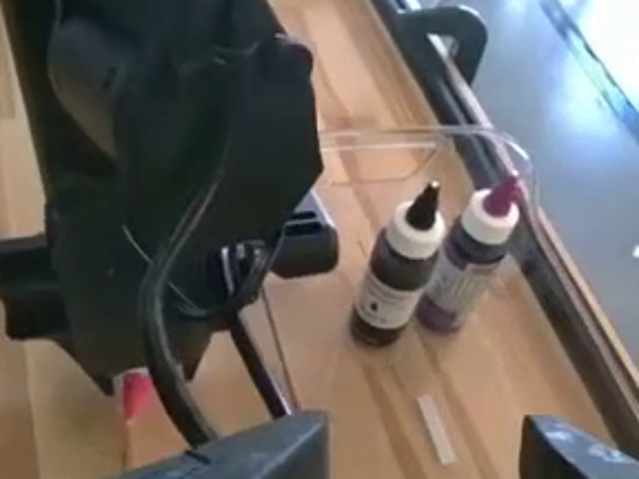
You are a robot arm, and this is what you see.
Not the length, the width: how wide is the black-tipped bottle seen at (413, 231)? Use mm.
Looks like 32 mm.

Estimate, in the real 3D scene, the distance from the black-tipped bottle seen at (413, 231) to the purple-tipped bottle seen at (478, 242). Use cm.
Roughly 4.5 cm.

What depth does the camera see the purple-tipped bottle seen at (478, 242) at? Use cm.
I'd say 39.4 cm.

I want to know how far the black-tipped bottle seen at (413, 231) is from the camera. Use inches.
Looks like 14.5 in.

